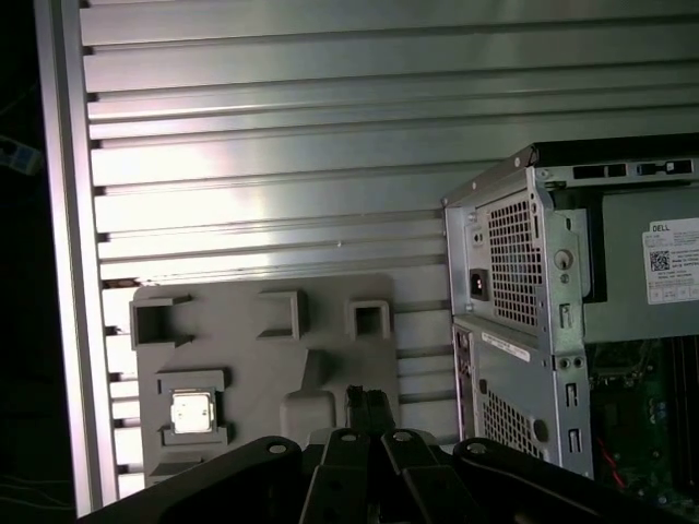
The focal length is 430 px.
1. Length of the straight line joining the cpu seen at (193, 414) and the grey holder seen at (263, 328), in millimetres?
Approximately 89 mm
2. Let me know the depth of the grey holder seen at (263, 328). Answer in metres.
Approximately 0.365 m
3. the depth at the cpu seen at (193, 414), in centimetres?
Approximately 35.1 cm
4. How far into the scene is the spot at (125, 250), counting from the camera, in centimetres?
Approximately 36.8 cm
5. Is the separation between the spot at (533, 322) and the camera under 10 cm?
No
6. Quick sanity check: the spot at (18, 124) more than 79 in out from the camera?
No
